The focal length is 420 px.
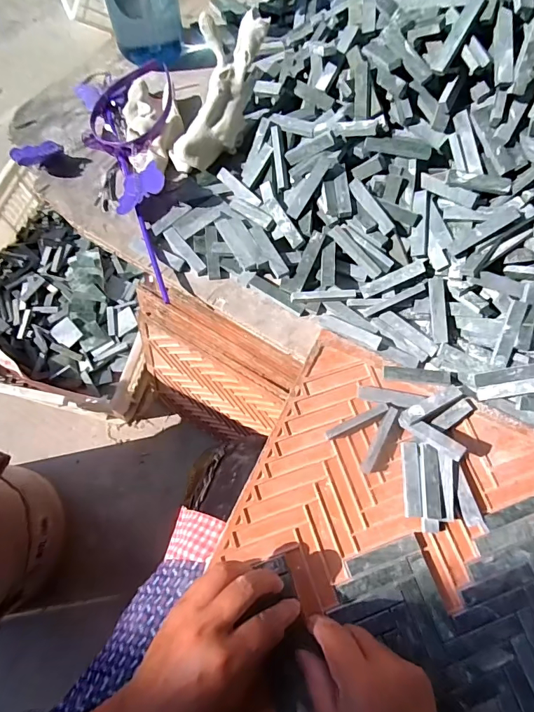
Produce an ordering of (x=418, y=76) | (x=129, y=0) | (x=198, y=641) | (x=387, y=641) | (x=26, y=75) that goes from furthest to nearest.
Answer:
(x=26, y=75) → (x=129, y=0) → (x=418, y=76) → (x=387, y=641) → (x=198, y=641)

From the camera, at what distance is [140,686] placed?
0.28 meters

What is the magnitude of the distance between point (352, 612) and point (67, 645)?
66.1cm

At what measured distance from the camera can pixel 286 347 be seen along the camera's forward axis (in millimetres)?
419

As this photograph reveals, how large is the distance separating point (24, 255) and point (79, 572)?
61.0 cm

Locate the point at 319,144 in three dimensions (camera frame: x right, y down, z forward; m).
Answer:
(0.051, -0.204, 0.408)

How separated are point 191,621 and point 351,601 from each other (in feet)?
0.43

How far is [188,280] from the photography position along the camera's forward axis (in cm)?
43.6

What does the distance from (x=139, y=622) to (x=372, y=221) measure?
435mm

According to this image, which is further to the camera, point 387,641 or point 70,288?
point 70,288

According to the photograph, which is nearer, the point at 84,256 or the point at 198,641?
the point at 198,641

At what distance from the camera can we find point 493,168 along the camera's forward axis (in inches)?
15.04

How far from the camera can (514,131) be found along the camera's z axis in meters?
0.37

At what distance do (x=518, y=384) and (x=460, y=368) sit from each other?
5.0 cm

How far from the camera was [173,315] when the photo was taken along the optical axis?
0.61m

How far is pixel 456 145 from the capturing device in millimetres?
382

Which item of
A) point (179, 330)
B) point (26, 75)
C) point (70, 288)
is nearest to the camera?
point (179, 330)

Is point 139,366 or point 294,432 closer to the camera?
point 294,432

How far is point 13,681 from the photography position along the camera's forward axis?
0.72m

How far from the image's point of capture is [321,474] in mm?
374

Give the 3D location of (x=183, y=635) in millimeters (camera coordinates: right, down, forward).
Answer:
(-56, 188, 285)

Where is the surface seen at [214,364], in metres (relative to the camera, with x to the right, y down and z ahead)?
(-0.075, 0.011, 0.599)

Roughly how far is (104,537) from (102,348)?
355mm
